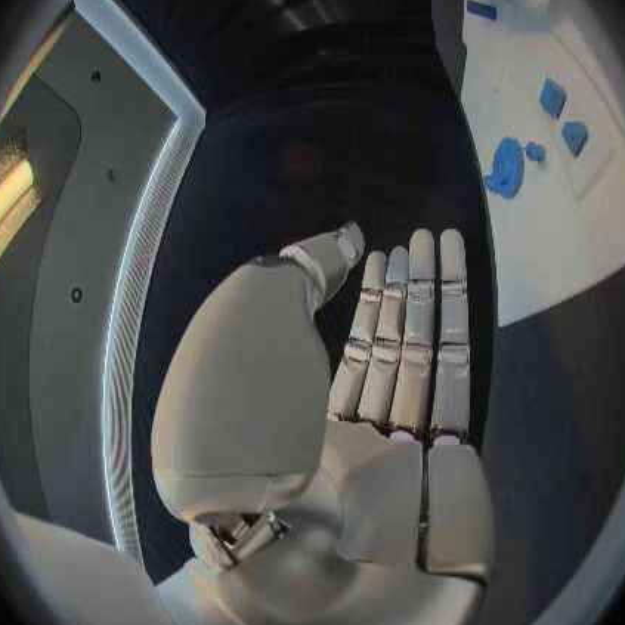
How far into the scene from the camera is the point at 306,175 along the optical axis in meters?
0.828

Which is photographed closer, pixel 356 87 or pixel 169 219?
pixel 356 87

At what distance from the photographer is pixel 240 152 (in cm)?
104.0

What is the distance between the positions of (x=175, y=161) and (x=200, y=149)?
0.750 feet

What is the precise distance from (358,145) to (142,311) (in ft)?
5.517

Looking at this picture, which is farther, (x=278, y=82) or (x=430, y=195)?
(x=278, y=82)

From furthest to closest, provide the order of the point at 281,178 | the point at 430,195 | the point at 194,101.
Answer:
the point at 194,101, the point at 281,178, the point at 430,195

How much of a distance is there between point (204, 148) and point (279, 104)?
695 millimetres

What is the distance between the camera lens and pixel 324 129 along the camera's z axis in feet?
2.742

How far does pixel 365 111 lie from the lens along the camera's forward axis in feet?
2.518

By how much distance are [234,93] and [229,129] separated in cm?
37.3

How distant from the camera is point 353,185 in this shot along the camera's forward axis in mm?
739

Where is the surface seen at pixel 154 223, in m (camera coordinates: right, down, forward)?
(-1.223, -0.534, 1.201)

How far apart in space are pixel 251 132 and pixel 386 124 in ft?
2.709

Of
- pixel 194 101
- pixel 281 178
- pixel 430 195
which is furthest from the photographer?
pixel 194 101

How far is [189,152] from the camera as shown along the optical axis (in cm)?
131.3

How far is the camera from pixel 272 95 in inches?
40.98

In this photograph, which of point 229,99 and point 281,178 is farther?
point 229,99

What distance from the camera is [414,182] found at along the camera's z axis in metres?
0.649

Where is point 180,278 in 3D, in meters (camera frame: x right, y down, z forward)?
(-0.804, -0.160, 1.064)

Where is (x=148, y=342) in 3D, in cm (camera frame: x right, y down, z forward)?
(-116.2, 17.9, 113.8)

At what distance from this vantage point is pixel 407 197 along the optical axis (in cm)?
65.4

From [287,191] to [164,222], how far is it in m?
1.138
